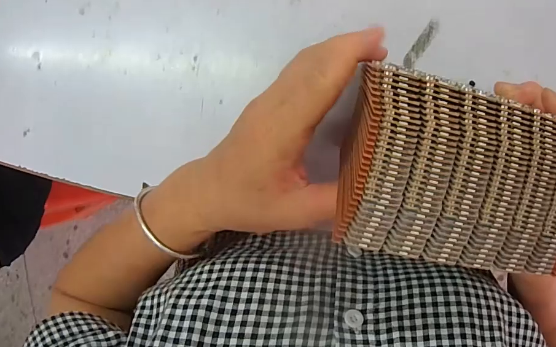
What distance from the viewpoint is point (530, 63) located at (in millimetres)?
263

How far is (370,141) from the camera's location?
0.499 feet

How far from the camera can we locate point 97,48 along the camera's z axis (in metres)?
0.32

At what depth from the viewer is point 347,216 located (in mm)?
158

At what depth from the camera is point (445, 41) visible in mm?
275

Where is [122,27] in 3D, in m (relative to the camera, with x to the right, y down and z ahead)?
(-0.149, -0.131, 0.313)

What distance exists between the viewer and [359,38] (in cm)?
18.1

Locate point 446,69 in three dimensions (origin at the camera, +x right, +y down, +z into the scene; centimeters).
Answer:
(13.7, -8.4, 28.0)

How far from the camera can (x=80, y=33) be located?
1.052 ft

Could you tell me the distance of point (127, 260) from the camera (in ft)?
0.89

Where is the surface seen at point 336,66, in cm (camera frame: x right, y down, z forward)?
(2.9, -5.4, 18.4)

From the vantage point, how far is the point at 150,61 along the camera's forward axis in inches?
12.35
